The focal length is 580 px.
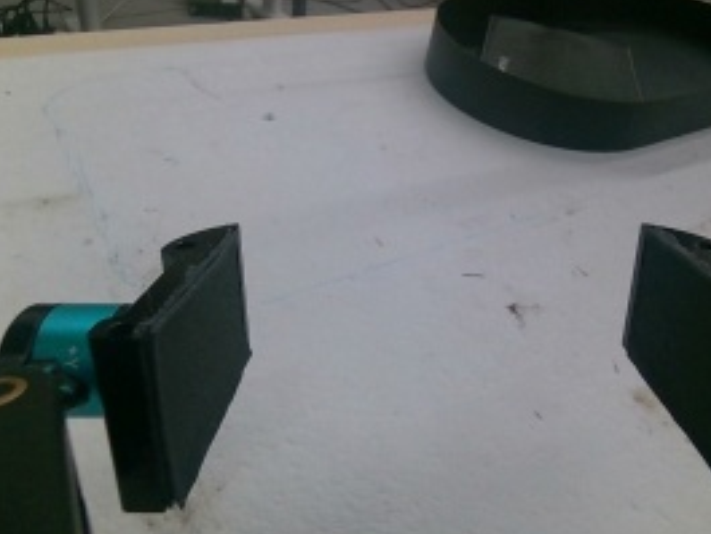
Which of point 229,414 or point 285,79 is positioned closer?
point 229,414

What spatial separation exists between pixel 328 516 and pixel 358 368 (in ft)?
0.151

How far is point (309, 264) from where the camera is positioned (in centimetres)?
20.9

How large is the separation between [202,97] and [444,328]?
0.179 metres

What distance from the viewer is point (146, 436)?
0.073m

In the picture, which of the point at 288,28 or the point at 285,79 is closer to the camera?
the point at 285,79

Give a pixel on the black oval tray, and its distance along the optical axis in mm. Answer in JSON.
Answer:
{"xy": [516, 108], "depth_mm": 295}

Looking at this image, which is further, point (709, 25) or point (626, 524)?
point (709, 25)

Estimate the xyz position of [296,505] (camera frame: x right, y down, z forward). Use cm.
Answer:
(-1.4, 5.8, 14.4)

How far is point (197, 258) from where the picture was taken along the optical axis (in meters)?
0.089

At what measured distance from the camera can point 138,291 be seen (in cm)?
18.9

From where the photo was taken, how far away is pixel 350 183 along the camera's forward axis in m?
0.252

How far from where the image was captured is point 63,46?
1.035 feet

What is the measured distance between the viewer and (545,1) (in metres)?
0.414

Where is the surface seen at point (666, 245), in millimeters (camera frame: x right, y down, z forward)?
(52, -4, 93)

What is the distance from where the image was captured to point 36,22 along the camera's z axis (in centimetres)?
162.9

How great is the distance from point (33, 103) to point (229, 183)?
0.106 metres

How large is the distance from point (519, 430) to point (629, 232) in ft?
0.422
